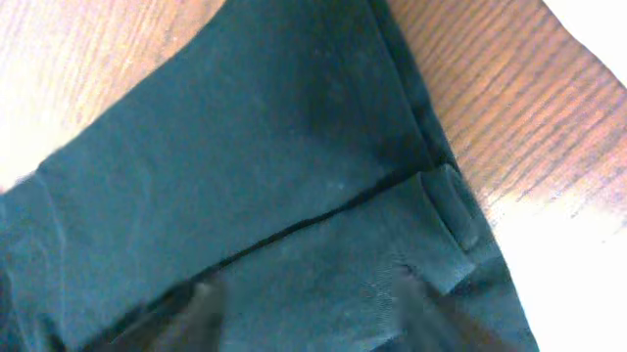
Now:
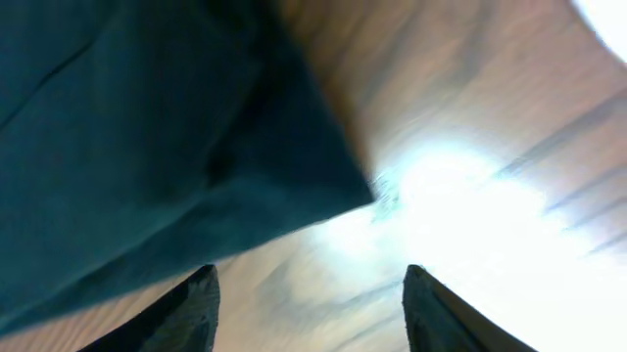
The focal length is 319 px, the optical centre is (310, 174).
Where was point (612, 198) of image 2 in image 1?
out of view
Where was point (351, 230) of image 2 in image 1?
out of view
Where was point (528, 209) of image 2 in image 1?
out of view
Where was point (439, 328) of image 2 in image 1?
on the gripper
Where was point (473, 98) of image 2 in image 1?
out of view
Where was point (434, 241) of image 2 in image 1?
out of view
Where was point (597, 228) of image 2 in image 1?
out of view
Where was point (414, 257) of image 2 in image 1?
out of view
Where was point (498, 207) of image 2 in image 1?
out of view
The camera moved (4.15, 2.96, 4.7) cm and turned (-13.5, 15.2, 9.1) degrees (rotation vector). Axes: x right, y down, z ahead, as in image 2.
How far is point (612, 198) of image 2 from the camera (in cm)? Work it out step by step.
Match in image 1: out of view, so can't triangulate
Depth by eye ≈ 11.4 cm
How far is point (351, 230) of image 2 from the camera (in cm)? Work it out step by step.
Match in image 1: out of view, so can't triangulate
Depth by eye ≈ 13.0 cm
